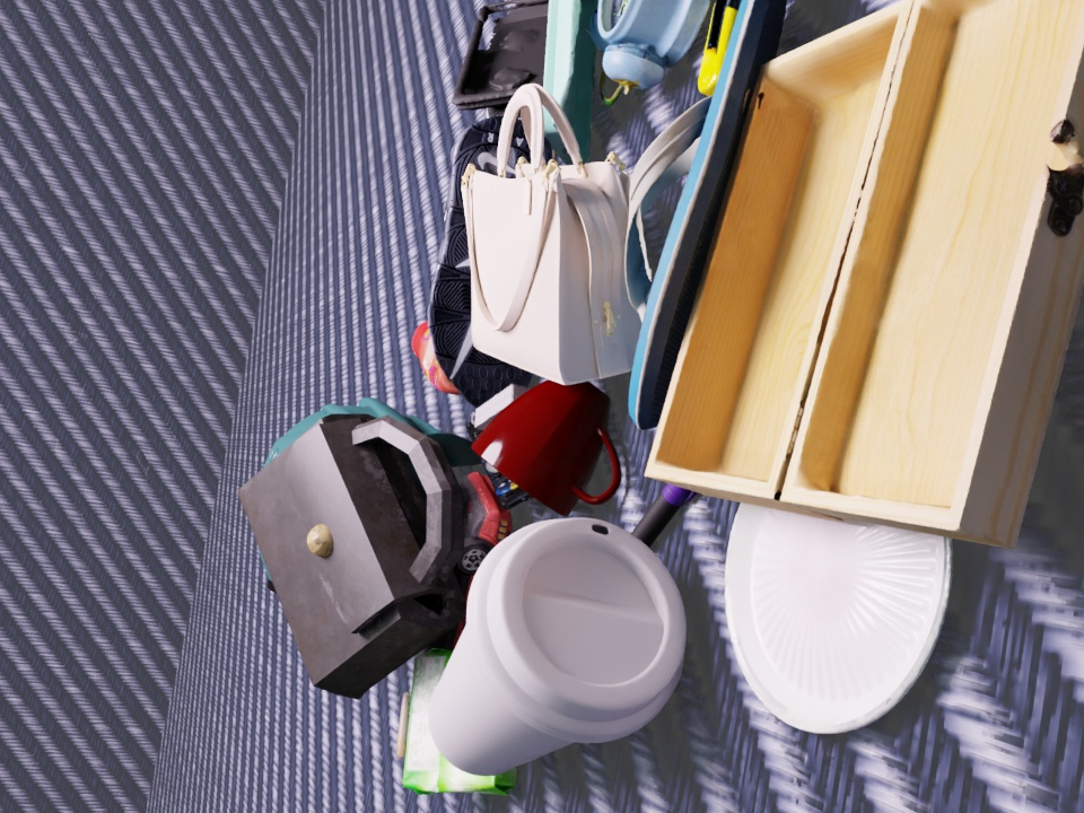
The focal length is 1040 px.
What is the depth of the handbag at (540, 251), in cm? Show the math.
Edges: (542, 86), (559, 384)
True size across the view ≈ 21.7 cm
Size in pixels = √((559 - 542)² + (384 - 86)²) = 298 px
Depth = focal length × true size / size in pixels = 1040 × 21.7 / 298 = 75.7 cm
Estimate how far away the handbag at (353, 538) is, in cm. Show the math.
Edges: (351, 414), (351, 698)
True size across the view ≈ 22.4 cm
Size in pixels = 698 - 414 = 284 px
Depth = focal length × true size / size in pixels = 1040 × 22.4 / 284 = 82.0 cm
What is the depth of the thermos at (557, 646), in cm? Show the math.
Edges: (442, 672), (681, 671)
True size across the view ≈ 15.3 cm
Size in pixels = √((681 - 442)² + (672 - 671)²) = 239 px
Depth = focal length × true size / size in pixels = 1040 × 15.3 / 239 = 66.6 cm
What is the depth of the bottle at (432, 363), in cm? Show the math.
Edges: (418, 324), (452, 395)
True size across the view ≈ 8.1 cm
Size in pixels = √((452 - 418)² + (395 - 324)²) = 79 px
Depth = focal length × true size / size in pixels = 1040 × 8.1 / 79 = 106.6 cm
